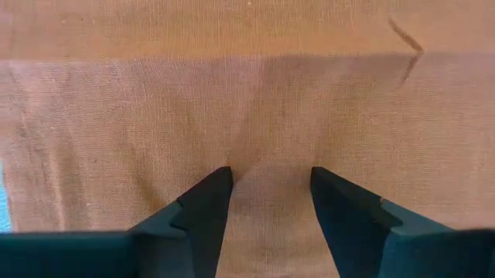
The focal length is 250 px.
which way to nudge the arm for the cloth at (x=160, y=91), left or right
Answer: Left
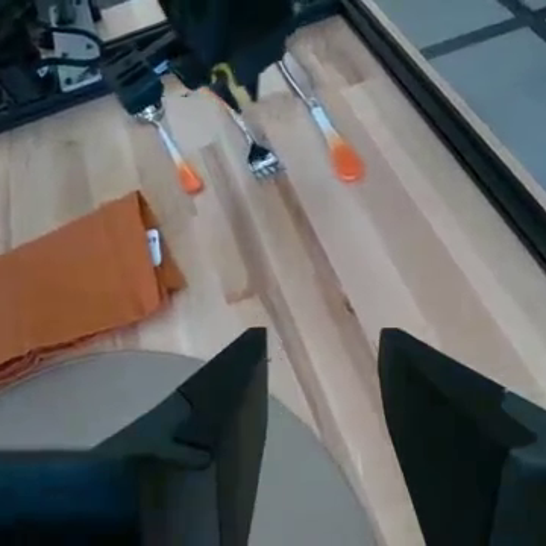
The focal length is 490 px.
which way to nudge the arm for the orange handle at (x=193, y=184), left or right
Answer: Left
